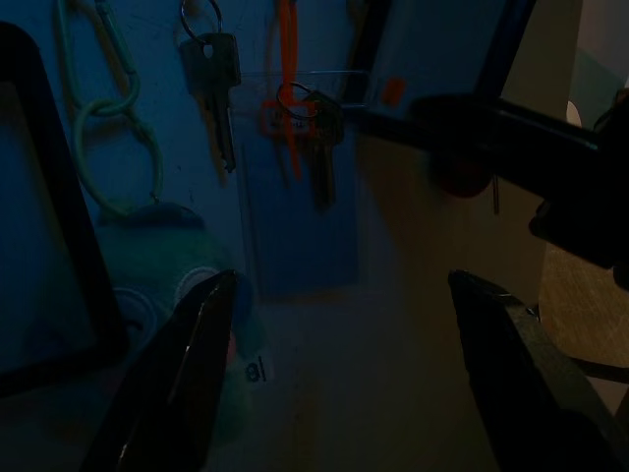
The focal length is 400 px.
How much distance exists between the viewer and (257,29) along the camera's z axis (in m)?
0.177

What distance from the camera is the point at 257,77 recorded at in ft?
0.598

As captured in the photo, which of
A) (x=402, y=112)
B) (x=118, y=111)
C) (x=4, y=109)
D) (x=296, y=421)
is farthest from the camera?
(x=296, y=421)

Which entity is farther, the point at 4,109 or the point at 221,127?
the point at 221,127

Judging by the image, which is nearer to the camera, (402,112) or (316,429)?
(402,112)

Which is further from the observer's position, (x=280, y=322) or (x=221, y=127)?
(x=280, y=322)

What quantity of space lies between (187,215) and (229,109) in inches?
2.06

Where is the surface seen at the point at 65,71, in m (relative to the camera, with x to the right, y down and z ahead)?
(-0.091, -0.060, 0.141)

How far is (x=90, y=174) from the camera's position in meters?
0.151

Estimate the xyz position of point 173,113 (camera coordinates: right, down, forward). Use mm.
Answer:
(-61, -53, 167)

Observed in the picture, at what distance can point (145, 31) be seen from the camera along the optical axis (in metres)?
0.154

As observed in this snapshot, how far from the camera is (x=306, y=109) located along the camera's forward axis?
0.186 m

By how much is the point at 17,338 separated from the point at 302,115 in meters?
0.145

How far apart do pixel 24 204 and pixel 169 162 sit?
0.057 meters

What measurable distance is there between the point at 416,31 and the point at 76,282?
0.177 m

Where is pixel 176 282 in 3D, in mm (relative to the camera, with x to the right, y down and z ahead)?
(-50, 17, 141)

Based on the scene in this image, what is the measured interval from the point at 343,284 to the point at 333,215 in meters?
0.046

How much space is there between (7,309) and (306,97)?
0.475 ft

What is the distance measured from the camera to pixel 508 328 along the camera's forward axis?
0.078 metres

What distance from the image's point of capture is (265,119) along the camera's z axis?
18.8 centimetres

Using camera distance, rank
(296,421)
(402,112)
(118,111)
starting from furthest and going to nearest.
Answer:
(296,421), (402,112), (118,111)

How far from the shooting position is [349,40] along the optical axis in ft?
0.675

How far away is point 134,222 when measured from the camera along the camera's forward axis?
154 mm
